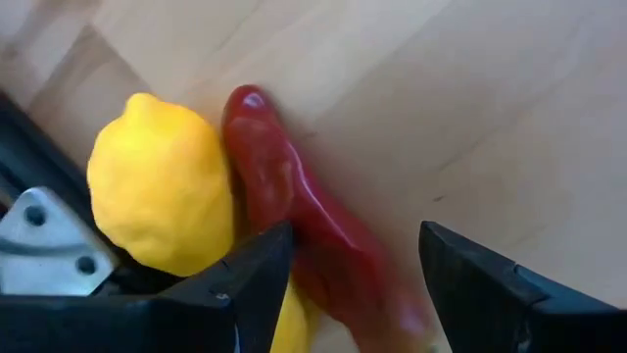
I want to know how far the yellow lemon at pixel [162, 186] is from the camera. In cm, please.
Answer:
10.9 cm
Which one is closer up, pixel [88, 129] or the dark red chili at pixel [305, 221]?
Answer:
the dark red chili at pixel [305, 221]
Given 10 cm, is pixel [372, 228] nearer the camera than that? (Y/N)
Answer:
N
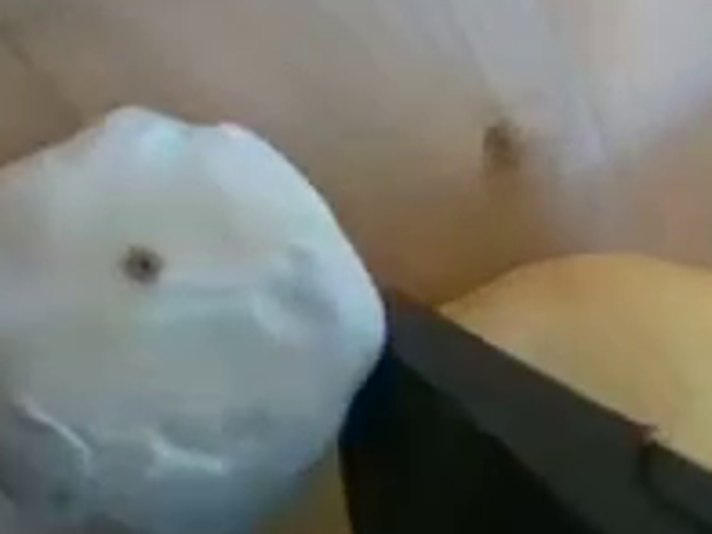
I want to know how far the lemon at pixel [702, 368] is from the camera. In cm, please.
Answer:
11.0 cm
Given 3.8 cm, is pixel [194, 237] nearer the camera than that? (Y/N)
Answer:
N
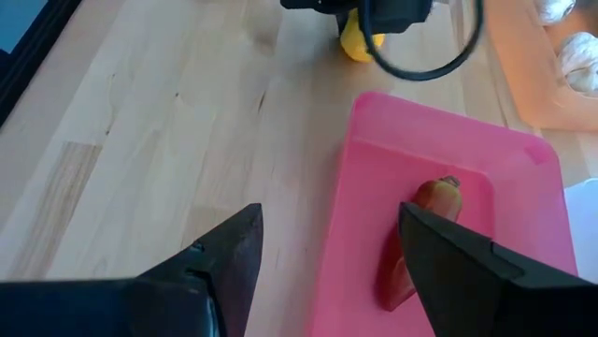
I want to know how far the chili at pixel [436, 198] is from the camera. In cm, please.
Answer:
26.7 cm
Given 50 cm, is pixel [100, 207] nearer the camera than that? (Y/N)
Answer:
Y
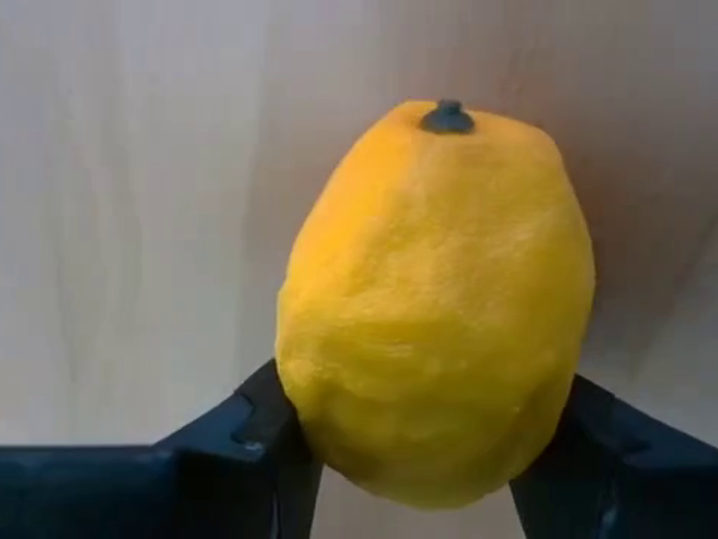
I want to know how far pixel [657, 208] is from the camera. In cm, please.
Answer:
9.5 cm
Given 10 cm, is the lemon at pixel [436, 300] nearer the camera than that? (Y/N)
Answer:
Y
